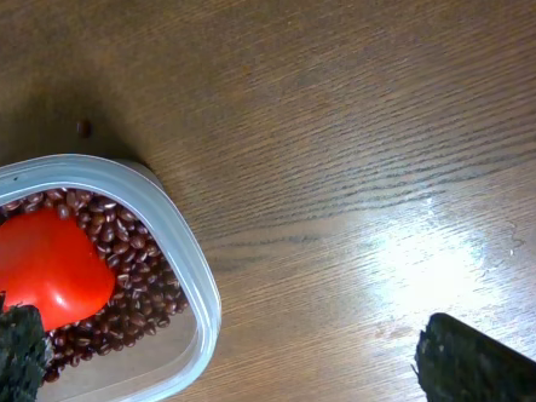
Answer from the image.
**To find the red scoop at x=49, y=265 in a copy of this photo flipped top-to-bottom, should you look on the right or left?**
Left

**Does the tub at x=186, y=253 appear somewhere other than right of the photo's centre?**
Yes

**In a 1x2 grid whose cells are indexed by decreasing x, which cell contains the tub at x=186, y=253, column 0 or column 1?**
Column 1

